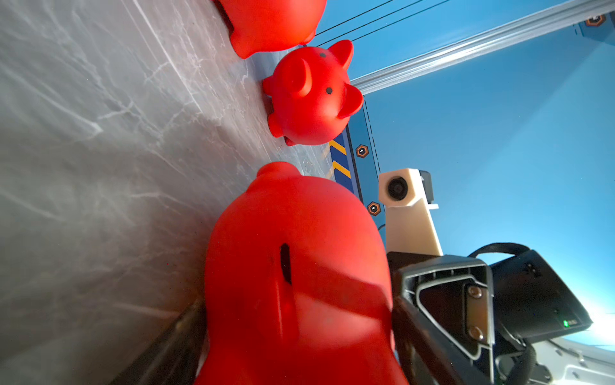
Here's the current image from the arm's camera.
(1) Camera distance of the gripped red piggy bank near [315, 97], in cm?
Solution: 22.3
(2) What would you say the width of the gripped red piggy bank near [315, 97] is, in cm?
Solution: 9.2
